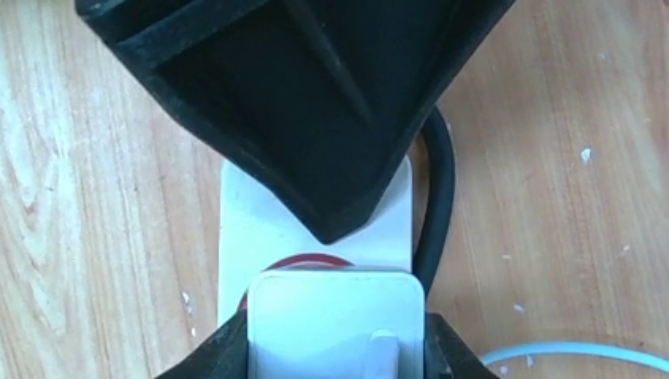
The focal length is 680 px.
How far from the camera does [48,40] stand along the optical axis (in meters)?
0.195

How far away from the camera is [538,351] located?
0.188 metres

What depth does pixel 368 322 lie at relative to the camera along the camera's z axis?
0.119m

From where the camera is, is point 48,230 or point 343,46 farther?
point 48,230

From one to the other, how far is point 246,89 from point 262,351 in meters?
0.045

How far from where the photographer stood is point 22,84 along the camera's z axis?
0.638 feet

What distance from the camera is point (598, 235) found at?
191 millimetres

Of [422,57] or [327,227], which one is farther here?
[327,227]

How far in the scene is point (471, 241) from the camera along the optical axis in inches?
7.52

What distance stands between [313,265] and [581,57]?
10.6 centimetres

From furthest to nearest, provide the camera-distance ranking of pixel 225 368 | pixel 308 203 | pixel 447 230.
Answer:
pixel 447 230 → pixel 308 203 → pixel 225 368

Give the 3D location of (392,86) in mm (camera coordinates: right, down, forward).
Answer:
(11, -18, 124)

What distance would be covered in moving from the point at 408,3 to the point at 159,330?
0.120 m

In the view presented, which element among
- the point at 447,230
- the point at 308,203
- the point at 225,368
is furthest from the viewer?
the point at 447,230

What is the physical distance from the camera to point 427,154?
0.192m

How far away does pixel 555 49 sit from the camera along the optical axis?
0.194m

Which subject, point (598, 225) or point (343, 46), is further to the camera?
point (598, 225)

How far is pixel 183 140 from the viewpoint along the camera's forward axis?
19.3 cm

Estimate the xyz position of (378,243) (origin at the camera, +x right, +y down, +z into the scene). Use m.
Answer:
(0.010, 0.013, 0.156)

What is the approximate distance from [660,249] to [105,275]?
157mm

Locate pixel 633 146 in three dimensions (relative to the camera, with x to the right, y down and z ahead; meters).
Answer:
(0.086, -0.012, 0.192)

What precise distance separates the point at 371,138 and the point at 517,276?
0.267 feet
